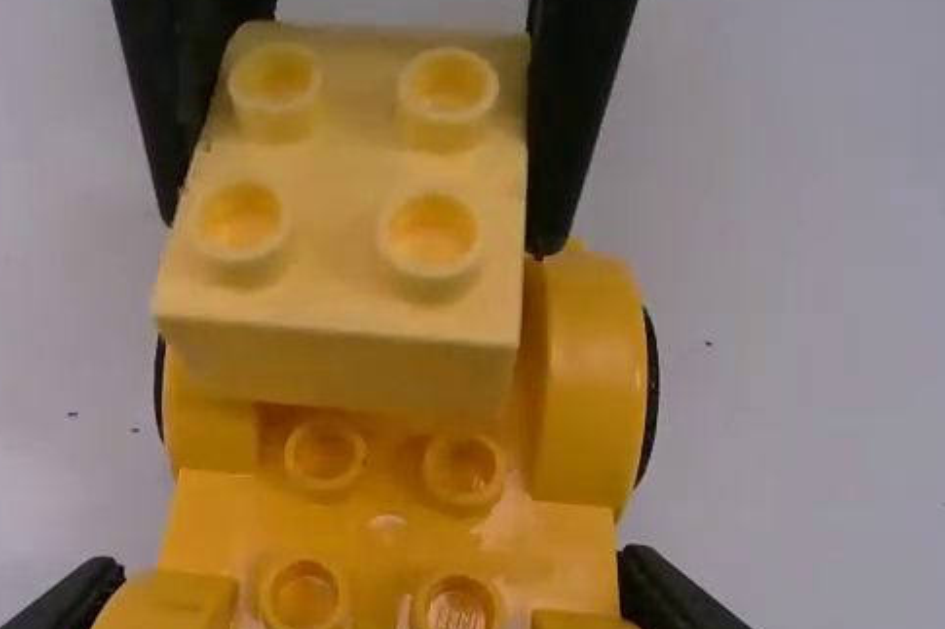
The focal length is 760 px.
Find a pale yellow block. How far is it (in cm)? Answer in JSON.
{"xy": [341, 265], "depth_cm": 6.7}
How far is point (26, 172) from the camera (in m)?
0.148
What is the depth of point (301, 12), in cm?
17.0
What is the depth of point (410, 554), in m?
0.085
